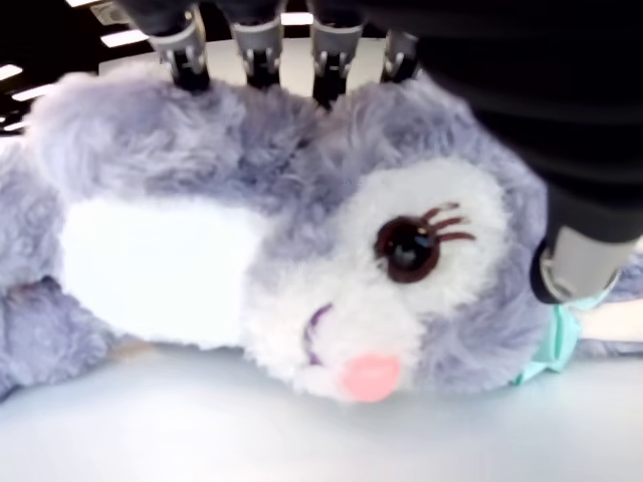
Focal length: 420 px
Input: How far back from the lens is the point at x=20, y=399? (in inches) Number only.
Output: 4.9
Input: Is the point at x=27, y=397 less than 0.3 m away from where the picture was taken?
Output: Yes.
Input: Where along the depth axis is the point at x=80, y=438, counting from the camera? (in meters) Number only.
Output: 0.112
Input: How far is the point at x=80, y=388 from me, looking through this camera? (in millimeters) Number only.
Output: 140
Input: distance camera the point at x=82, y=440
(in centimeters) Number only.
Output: 11.1
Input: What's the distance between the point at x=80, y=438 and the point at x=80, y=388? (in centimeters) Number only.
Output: 3.3
